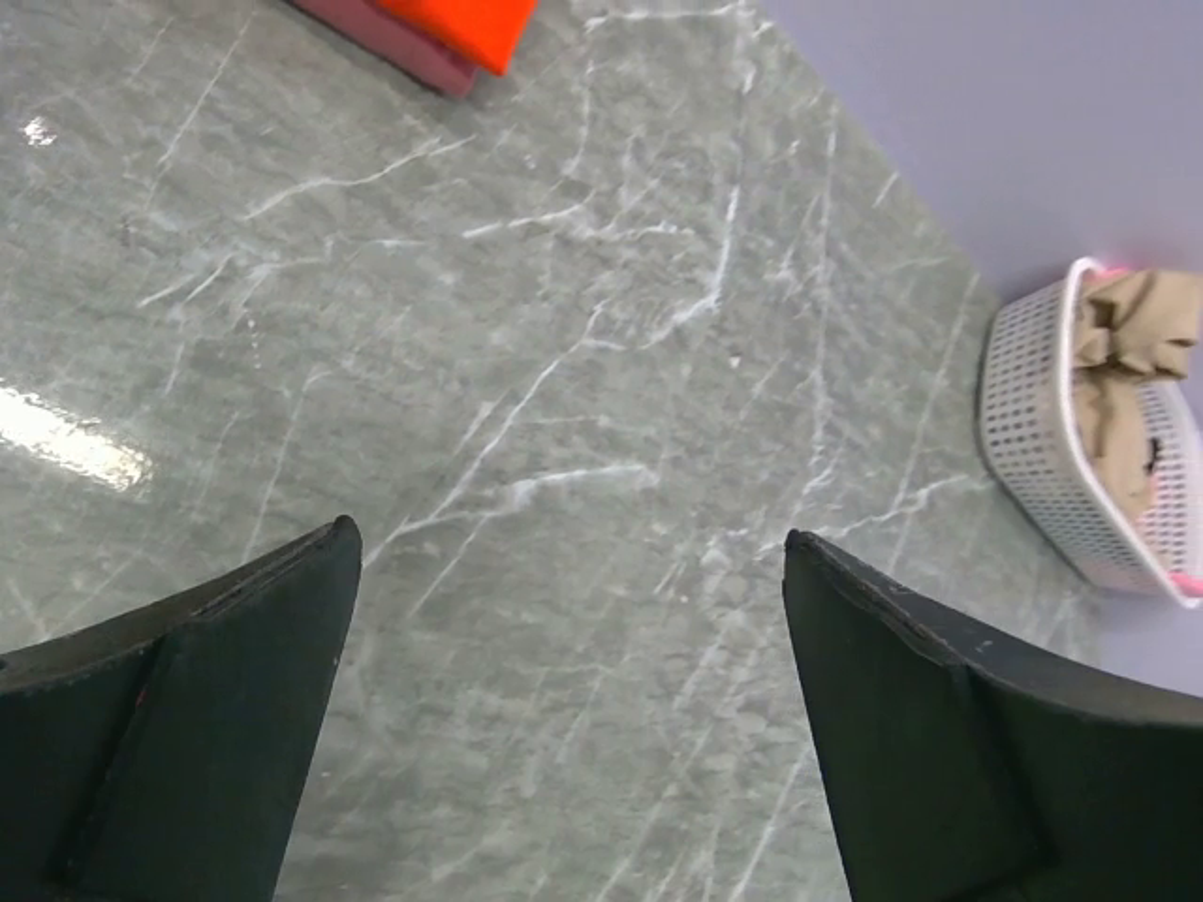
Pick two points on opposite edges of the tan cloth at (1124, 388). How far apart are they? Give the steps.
True size: about 19.8 cm
Endpoints: (1106, 489), (1147, 271)
Apparent size = sqrt((1147 - 1106)^2 + (489 - 271)^2) = 222 px
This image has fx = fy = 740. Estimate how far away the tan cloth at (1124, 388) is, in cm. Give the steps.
Depth = focal length * true size / apparent size = 740 * 19.8 / 222 = 66.0 cm
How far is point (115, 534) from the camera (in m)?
0.258
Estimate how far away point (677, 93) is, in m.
0.481
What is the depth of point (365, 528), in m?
0.312
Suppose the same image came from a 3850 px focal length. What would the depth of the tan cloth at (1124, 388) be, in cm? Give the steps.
Depth = focal length * true size / apparent size = 3850 * 19.8 / 222 = 343.4 cm
